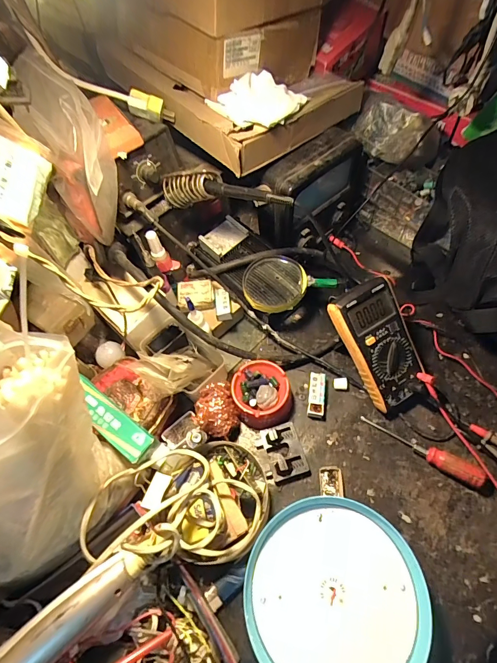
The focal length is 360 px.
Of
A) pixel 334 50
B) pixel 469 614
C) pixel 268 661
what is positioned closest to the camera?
pixel 268 661

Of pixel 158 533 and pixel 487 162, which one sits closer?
pixel 158 533

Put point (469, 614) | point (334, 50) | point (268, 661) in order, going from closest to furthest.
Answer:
point (268, 661), point (469, 614), point (334, 50)

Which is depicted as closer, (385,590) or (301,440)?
(385,590)

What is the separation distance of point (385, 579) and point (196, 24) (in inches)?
26.53

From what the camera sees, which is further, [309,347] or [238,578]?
[309,347]

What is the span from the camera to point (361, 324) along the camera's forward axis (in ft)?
1.508

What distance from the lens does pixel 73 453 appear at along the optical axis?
326 mm

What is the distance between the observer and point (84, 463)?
13.62 inches

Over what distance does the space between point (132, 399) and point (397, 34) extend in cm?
56.8

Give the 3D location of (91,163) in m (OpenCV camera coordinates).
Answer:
(-0.160, -0.172, 0.364)

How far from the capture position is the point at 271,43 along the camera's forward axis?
47.8 centimetres

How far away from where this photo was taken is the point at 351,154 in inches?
20.69

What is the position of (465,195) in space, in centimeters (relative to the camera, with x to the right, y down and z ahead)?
(28.3, -17.8, 46.6)

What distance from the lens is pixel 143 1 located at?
482mm

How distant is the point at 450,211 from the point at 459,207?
3.3 cm

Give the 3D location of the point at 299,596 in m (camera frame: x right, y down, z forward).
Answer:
(0.053, 0.279, 0.377)

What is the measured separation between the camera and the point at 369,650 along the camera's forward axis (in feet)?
1.158

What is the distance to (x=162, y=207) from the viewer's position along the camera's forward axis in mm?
539

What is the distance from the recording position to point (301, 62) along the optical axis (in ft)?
1.747

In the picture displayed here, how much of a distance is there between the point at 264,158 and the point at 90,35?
0.368 m

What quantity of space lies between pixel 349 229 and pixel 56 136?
47.7 cm
